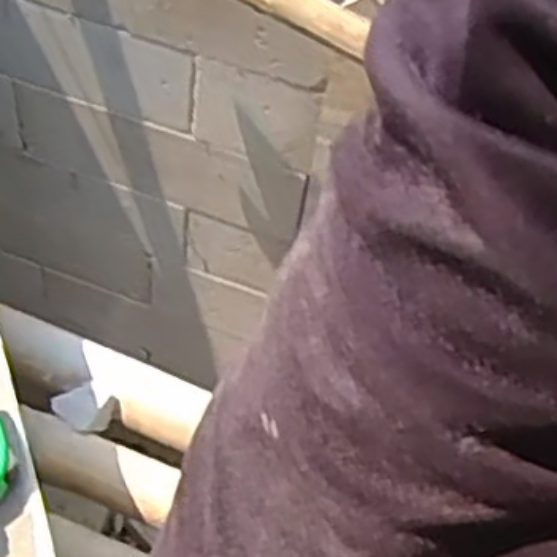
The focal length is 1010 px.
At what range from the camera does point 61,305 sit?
2.530 m

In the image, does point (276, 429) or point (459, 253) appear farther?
point (276, 429)

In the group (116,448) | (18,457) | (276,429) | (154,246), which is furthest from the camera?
(154,246)

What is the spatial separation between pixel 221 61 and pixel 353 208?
1.620m

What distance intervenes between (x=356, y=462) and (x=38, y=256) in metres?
2.303

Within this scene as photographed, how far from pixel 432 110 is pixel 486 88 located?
0.010 metres

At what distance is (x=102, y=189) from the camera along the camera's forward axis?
7.454 feet

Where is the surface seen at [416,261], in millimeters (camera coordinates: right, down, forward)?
(25, -3, 187)

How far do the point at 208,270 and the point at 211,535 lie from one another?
81.53 inches

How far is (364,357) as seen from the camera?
19.4 cm

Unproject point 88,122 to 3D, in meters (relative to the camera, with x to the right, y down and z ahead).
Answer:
(-0.392, -0.320, 2.081)

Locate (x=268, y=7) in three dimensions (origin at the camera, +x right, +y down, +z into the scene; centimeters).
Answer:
(-1.4, -39.3, 148.4)

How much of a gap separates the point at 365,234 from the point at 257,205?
187.2cm

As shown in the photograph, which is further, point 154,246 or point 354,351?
point 154,246

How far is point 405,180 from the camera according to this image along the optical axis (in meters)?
0.191

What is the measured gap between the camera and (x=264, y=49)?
170.1cm

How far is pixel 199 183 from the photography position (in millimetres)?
2097

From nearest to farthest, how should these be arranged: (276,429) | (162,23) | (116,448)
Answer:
(276,429), (116,448), (162,23)

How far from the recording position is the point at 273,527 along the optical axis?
8.71 inches

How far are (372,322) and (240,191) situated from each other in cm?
185.9

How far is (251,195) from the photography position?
2.044 m

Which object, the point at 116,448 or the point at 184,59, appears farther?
the point at 184,59

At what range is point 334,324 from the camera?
0.198 meters
